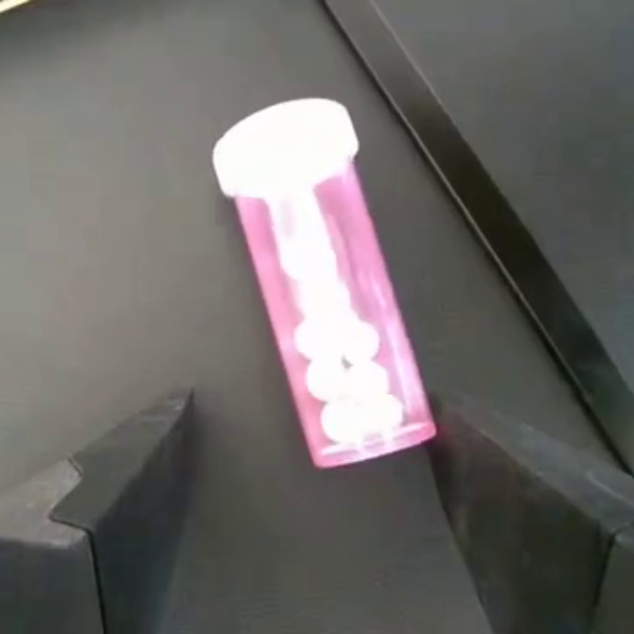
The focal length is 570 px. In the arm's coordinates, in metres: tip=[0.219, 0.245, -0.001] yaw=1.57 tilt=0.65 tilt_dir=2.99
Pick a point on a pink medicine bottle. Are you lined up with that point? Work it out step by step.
Pink medicine bottle: at (326, 317)
Going straight down, the gripper lands at: (309, 421)
Error right in the image ≈ 0.001 m
Error up in the image ≈ 0.016 m
Image right, in the arm's axes = (cos(yaw), sin(yaw)) = (cos(1.57), sin(1.57)) = (0.001, 1.000)
Image up, in the arm's axes = (-sin(yaw), cos(yaw)) = (-1.000, 0.001)
Move = error right · image right + error up · image up = 0.001 · (0.001, 1.000) + 0.016 · (-1.000, 0.001) = (-0.016, 0.001) m
Target = tip + move = (0.219, 0.245) + (-0.016, 0.001) = (0.203, 0.246) m
Distance to move = √((-0.016)² + 0.001²) = 0.016 m
Lined up (within 0.02 m)? 0.016 < 0.02, so yes
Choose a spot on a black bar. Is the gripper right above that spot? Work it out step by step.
Black bar: at (483, 229)
Going straight down, the gripper lands at: (309, 421)
Error right in the image ≈ 0.039 m
Error up in the image ≈ 0.041 m
Image right, in the arm's axes = (cos(yaw), sin(yaw)) = (cos(1.57), sin(1.57)) = (0.001, 1.000)
Image up, in the arm's axes = (-sin(yaw), cos(yaw)) = (-1.000, 0.001)
Move = error right · image right + error up · image up = 0.039 · (0.001, 1.000) + 0.041 · (-1.000, 0.001) = (-0.041, 0.039) m
Target = tip + move = (0.219, 0.245) + (-0.041, 0.039) = (0.178, 0.284) m
Distance to move = √((-0.041)² + 0.039²) = 0.057 m
Lined up (within 0.02 m)? 0.057 ≥ 0.02, so no
